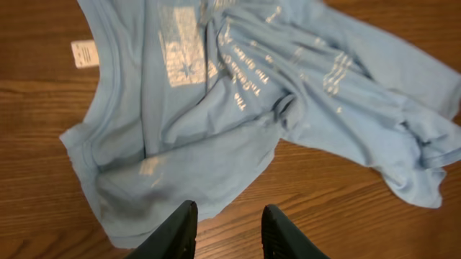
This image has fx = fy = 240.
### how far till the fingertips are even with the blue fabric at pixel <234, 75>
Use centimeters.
around 22.2 cm

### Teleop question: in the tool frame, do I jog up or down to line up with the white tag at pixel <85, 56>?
up

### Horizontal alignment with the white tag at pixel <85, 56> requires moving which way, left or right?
left

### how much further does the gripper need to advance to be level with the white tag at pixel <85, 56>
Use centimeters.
around 18.3 cm

